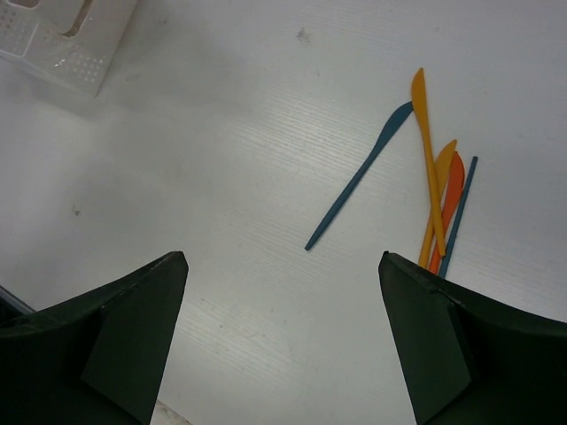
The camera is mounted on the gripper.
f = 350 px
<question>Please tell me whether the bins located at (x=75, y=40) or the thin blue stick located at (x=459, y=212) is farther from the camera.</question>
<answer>the bins</answer>
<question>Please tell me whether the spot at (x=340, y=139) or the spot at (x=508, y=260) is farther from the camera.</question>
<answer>the spot at (x=340, y=139)</answer>
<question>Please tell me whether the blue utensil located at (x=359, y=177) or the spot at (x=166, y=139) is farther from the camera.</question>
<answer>the spot at (x=166, y=139)</answer>
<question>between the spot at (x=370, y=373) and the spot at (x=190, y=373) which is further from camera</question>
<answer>the spot at (x=190, y=373)</answer>
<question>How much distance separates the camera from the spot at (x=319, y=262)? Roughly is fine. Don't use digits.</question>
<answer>fourteen inches</answer>
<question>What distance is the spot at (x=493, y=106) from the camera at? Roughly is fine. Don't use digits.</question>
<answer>thirteen inches</answer>
